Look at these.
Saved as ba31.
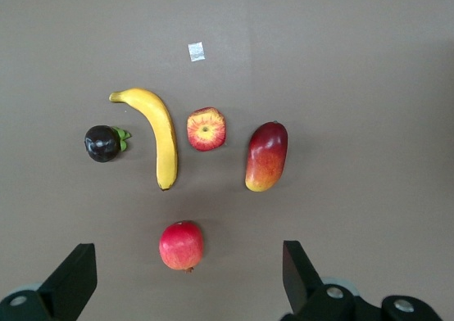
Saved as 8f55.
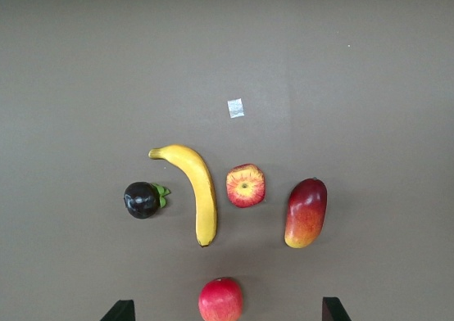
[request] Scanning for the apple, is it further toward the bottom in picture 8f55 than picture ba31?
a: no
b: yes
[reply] b
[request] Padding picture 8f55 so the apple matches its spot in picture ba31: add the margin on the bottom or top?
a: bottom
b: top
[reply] a
